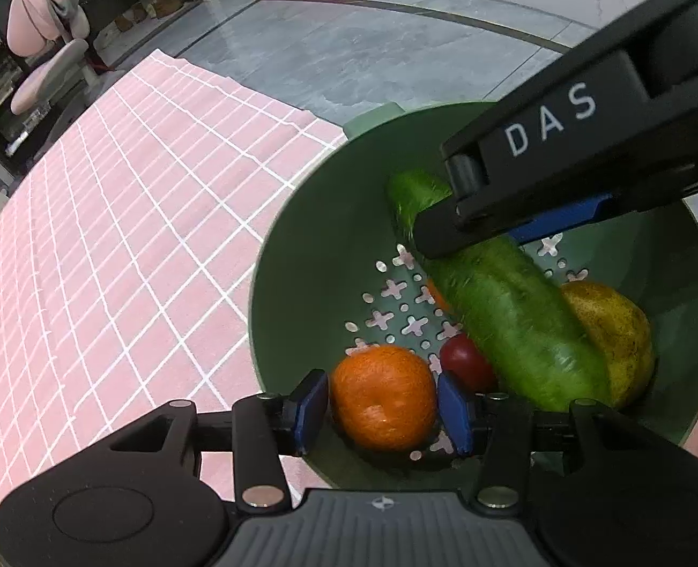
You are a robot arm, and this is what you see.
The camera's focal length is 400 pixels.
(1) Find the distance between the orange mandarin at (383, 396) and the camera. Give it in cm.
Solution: roughly 13.7cm
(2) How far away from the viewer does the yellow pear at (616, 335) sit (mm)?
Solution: roughly 125mm
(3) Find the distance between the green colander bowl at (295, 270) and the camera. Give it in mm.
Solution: roughly 183mm
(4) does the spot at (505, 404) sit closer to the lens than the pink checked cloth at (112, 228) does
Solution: yes
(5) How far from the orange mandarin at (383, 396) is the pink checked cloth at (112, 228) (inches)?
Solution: roughly 14.0in
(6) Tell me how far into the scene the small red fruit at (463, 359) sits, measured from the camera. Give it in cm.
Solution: roughly 17.7cm
